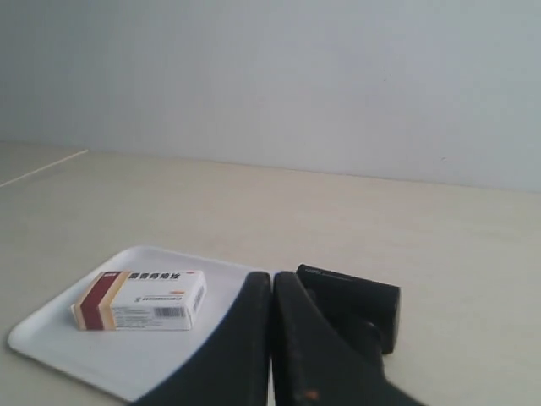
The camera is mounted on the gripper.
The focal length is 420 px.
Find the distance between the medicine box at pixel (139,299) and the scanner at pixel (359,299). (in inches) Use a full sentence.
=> The actual distance between the medicine box at pixel (139,299) and the scanner at pixel (359,299) is close to 8.8 in.
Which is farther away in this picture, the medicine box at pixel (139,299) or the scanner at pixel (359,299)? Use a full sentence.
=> Depth comparison of the medicine box at pixel (139,299) and the scanner at pixel (359,299): the farther is the medicine box.
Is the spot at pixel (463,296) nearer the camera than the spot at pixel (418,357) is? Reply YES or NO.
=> NO
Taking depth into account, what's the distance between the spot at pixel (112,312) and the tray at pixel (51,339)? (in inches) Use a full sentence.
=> The straight-line distance between the spot at pixel (112,312) and the tray at pixel (51,339) is 2.9 in.
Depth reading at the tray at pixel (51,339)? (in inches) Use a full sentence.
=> The distance from the camera to the tray at pixel (51,339) is 17.3 in.
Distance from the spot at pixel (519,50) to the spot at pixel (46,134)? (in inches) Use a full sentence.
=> The direct distance between the spot at pixel (46,134) and the spot at pixel (519,50) works out to 42.9 in.
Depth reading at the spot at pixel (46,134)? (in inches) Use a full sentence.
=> The depth at the spot at pixel (46,134) is 44.4 in.
